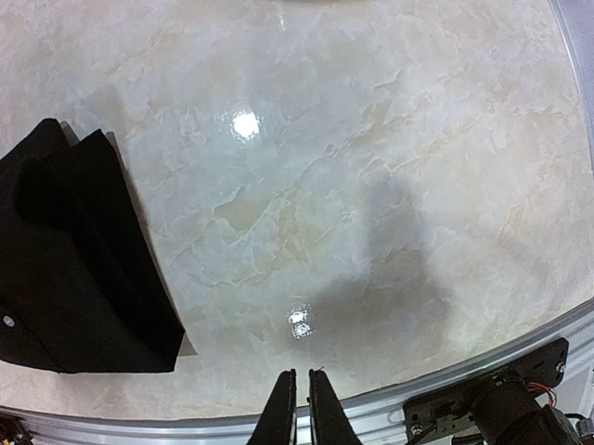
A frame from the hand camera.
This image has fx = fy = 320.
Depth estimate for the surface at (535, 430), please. 0.153 metres.
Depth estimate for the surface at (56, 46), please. 0.211 metres.
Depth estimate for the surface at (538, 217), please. 0.225 metres.
